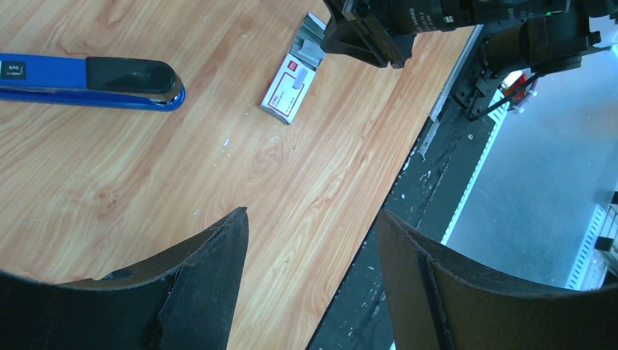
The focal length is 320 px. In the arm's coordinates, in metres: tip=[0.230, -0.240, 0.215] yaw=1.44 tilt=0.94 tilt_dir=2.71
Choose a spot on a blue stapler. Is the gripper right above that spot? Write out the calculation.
Blue stapler: at (99, 82)
Where the gripper would land: (239, 191)
Gap right in the image ≈ -0.118 m
Gap up in the image ≈ 0.088 m
Image right, in the arm's axes = (cos(yaw), sin(yaw)) = (cos(1.44), sin(1.44)) = (0.130, 0.991)
Image up, in the arm's axes = (-sin(yaw), cos(yaw)) = (-0.991, 0.130)
Move = gap right * image right + gap up * image up = -0.118 * (0.130, 0.991) + 0.088 * (-0.991, 0.130) = (-0.103, -0.105) m
New position = tip + move = (0.230, -0.240) + (-0.103, -0.105) = (0.127, -0.345) m
Length of the move = sqrt((-0.103)^2 + (-0.105)^2) = 0.147 m
Lined up (within 0.02 m)? 0.147 >= 0.02, so no
